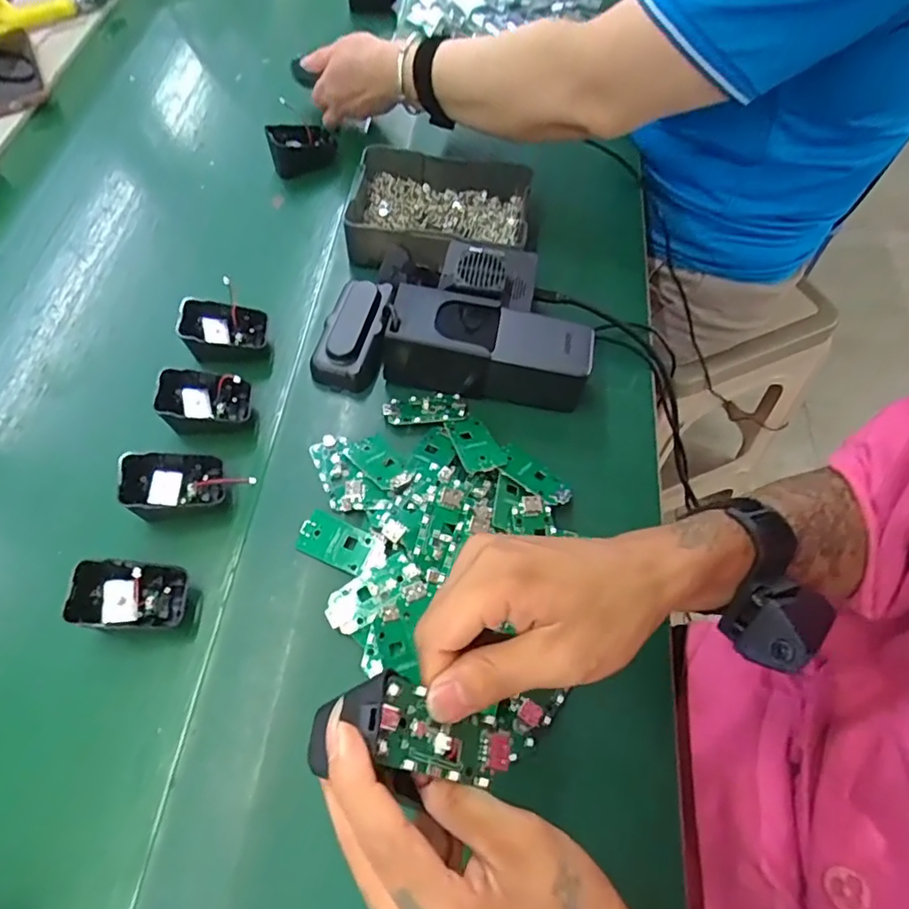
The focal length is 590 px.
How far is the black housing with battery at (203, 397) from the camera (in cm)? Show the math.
Edge pixels: (153, 405), (253, 411)
Physical size ≈ 7.9 cm
Size in the image = sqrt((253 - 153)^2 + (411 - 405)^2) = 100 px
Distance from the camera = focal length * physical size / size in the image = 590 * 7.9 / 100 = 46.6 cm
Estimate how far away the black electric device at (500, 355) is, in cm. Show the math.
Edge pixels: (385, 331), (591, 370)
Physical size ≈ 16.4 cm
Size in the image = sqrt((591 - 385)^2 + (370 - 331)^2) = 210 px
Distance from the camera = focal length * physical size / size in the image = 590 * 16.4 / 210 = 46.1 cm
